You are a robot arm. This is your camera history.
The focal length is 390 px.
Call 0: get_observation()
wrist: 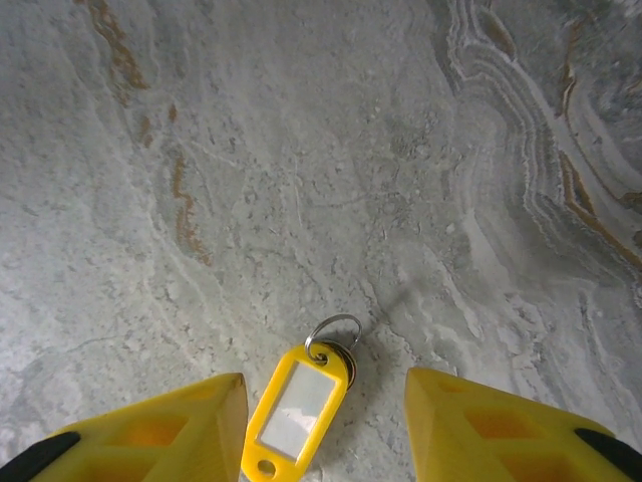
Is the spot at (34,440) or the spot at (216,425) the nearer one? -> The nearer one is the spot at (216,425).
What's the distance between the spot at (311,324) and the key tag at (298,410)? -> My estimate is 26 mm.
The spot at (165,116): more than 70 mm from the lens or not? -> Yes
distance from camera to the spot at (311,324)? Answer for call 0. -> About 119 mm from the camera.
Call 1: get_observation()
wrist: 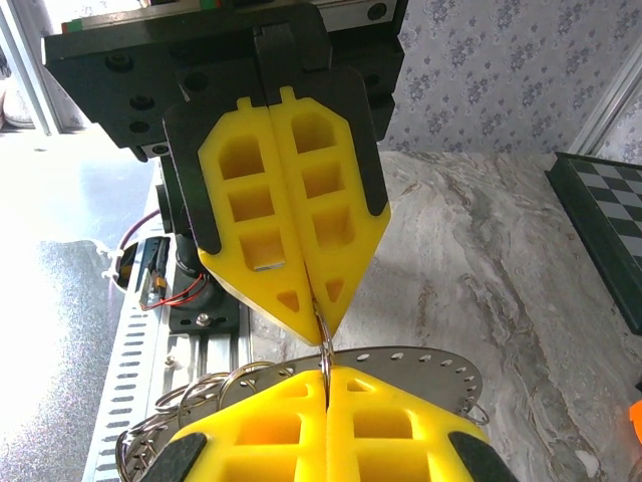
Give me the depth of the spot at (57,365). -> It's 356 mm away.
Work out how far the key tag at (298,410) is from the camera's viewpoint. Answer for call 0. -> About 118 mm.
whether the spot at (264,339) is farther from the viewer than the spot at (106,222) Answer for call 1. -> No
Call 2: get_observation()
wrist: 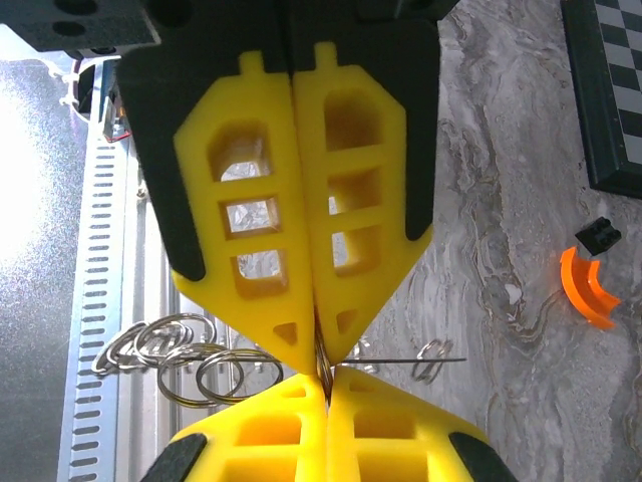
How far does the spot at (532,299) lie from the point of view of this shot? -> I'd estimate 409 mm.
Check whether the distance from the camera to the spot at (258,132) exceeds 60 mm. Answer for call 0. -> Yes
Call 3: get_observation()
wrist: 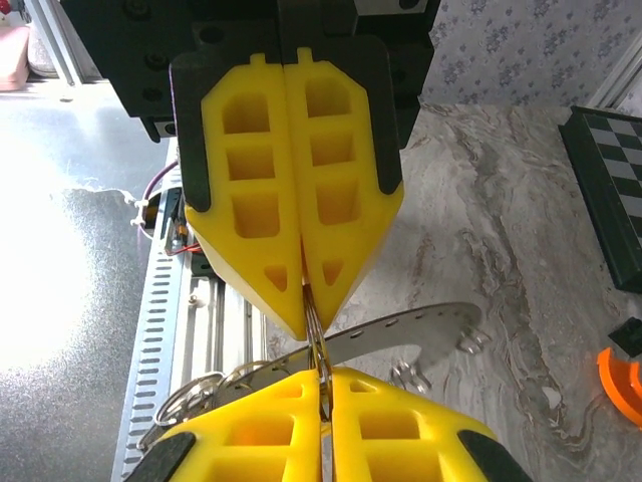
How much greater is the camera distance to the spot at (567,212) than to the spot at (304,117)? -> By about 482 mm.
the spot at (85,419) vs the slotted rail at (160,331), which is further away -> The slotted rail at (160,331) is further away.
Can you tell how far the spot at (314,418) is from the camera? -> Approximately 69 mm.
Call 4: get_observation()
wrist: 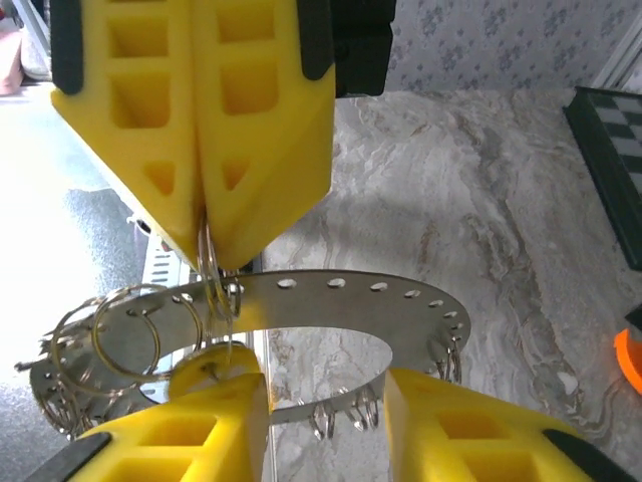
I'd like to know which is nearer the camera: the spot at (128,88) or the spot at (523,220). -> Looks like the spot at (128,88).
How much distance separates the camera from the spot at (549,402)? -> I'd say 369 mm.
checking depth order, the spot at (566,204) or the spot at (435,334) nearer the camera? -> Should be the spot at (435,334).
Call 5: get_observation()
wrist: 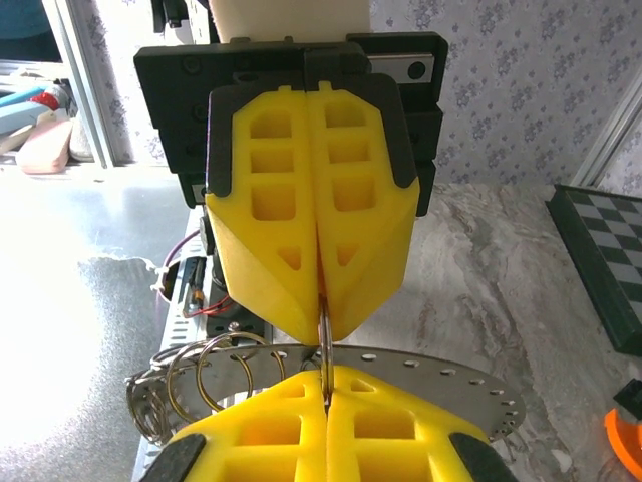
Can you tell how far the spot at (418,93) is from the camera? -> 140 mm from the camera.
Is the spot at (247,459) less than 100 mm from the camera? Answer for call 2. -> Yes
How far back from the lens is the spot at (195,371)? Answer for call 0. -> I'd estimate 121 mm.
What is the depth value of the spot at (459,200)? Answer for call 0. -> That's 116 mm.
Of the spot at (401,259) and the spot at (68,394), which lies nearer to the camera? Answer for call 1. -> It's the spot at (68,394).
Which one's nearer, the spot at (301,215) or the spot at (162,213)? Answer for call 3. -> The closer one is the spot at (301,215).
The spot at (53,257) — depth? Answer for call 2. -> Looks like 349 mm.
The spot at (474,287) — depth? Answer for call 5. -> About 575 mm from the camera.
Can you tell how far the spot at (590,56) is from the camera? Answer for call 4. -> 759 mm or so.
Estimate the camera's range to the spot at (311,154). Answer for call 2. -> 67 mm or so.
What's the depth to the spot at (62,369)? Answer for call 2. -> The spot at (62,369) sits about 316 mm away.
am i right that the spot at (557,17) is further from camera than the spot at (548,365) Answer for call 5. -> Yes
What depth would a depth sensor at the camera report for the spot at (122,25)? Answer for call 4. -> It's 71 mm away.
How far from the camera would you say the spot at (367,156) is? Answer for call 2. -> 70 mm.
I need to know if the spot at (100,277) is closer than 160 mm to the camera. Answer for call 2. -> No
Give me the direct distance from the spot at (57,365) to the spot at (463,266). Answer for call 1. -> I get 463 mm.
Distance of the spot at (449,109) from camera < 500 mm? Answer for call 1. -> No
